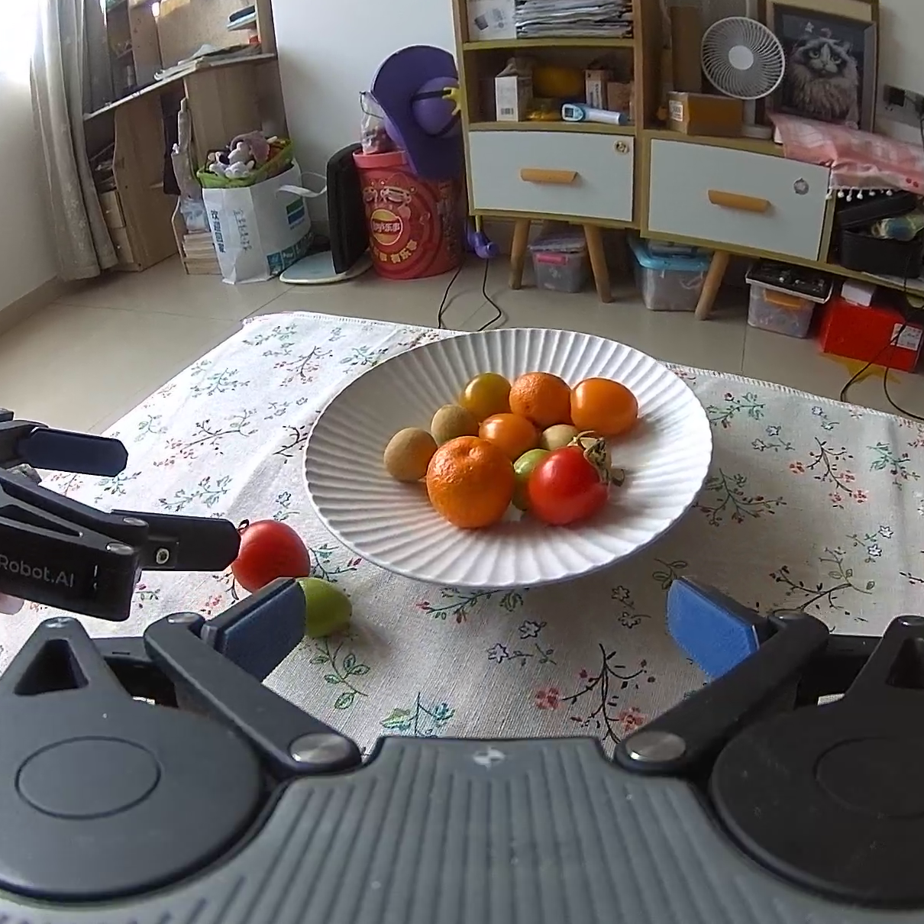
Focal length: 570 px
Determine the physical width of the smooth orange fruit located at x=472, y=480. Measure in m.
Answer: My estimate is 0.041 m.
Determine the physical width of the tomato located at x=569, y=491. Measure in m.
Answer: My estimate is 0.035 m.
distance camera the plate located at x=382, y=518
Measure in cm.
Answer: 26.3 cm, roughly.
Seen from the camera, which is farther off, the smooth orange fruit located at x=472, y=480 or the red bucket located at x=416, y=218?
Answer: The red bucket is deeper.
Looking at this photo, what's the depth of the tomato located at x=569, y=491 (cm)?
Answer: It's roughly 24.4 cm from the lens.
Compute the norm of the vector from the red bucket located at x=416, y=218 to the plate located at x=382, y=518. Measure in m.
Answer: Approximately 1.231 m.
